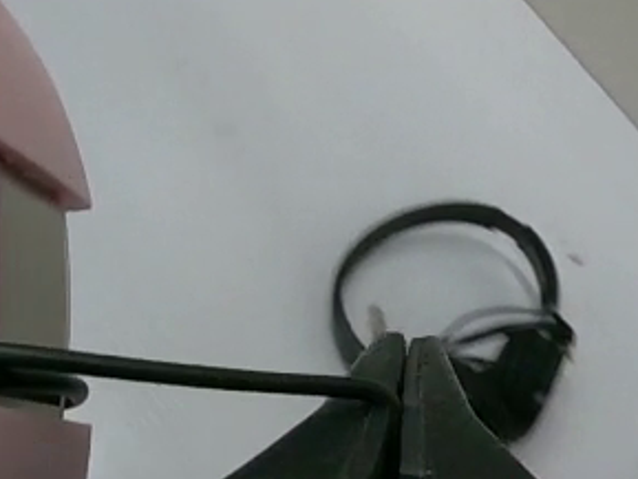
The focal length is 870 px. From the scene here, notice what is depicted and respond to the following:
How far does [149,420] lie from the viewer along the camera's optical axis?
1.627ft

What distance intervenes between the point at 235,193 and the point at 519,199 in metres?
0.21

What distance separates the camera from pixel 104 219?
55.5 centimetres

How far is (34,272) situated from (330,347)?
0.43 meters

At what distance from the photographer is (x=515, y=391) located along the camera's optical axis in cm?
48.5

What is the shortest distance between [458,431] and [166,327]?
1.451 ft

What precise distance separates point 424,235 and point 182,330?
17.9 cm

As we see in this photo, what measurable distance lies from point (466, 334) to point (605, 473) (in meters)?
0.13

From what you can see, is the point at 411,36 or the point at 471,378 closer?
the point at 471,378

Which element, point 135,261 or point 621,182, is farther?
point 621,182

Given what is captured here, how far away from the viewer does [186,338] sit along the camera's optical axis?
1.722ft

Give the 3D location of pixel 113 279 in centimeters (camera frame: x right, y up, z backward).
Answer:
(-12.0, -2.4, -53.6)

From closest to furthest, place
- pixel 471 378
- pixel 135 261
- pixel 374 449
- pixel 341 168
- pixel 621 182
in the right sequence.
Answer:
pixel 374 449
pixel 471 378
pixel 135 261
pixel 341 168
pixel 621 182

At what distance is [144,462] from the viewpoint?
48.3 centimetres

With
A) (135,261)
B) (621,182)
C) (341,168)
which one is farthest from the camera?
(621,182)

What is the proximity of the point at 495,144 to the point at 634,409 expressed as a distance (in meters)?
0.22

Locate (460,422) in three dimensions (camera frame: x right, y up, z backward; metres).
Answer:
(0.017, -0.021, -0.100)

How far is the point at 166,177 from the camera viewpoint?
580 mm

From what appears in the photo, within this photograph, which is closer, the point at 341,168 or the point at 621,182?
the point at 341,168

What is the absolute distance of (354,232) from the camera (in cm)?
58.8

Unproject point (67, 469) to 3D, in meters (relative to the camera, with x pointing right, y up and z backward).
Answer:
(-0.033, -0.030, -0.119)

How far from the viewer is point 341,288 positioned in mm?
544

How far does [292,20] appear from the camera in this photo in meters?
0.68
